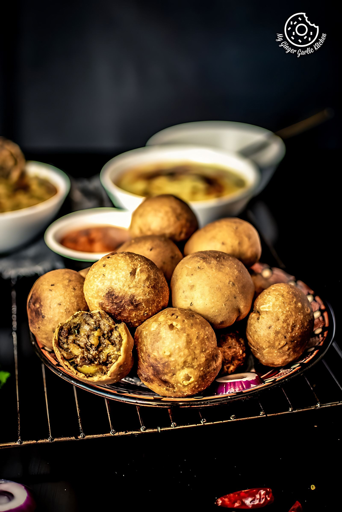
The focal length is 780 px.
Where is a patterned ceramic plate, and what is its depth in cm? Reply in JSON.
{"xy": [207, 398], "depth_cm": 49.3}
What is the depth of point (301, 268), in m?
0.74
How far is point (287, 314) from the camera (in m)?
0.52
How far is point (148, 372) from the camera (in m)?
0.50
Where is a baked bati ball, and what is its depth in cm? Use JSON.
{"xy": [177, 353], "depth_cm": 48.9}
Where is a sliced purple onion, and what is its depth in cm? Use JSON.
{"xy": [236, 383], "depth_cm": 51.1}
